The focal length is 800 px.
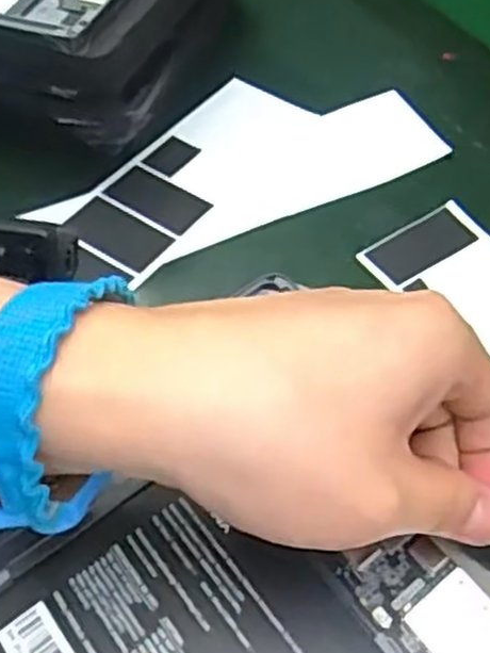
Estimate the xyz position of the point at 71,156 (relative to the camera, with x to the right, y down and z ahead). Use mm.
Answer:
(-86, -87, 412)

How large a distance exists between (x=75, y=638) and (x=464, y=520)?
0.385 ft

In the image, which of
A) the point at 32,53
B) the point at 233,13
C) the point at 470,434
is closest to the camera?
the point at 470,434

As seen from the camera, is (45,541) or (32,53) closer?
(45,541)

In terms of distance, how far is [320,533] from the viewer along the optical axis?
0.668ft

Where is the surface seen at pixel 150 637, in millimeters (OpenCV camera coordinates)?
(-26, 89, 244)

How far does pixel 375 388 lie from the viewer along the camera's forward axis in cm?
19.8

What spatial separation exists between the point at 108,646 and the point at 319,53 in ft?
1.105

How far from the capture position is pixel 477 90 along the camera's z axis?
41.9 centimetres

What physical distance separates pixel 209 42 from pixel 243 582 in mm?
310

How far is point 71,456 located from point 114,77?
198 mm

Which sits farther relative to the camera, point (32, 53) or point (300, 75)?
point (300, 75)

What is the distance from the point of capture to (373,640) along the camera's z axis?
0.776 feet

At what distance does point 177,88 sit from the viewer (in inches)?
16.33

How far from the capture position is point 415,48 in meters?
0.445

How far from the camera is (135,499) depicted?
269mm

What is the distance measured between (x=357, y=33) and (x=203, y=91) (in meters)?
0.104

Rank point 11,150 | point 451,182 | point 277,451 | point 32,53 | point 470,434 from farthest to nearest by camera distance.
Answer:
point 11,150 → point 451,182 → point 32,53 → point 470,434 → point 277,451

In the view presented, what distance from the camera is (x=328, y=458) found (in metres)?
0.193

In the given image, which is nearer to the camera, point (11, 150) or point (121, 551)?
point (121, 551)

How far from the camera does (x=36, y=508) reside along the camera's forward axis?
0.211 metres

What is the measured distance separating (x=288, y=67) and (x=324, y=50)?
26 mm

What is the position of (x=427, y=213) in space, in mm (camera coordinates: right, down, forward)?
(87, -54, 368)
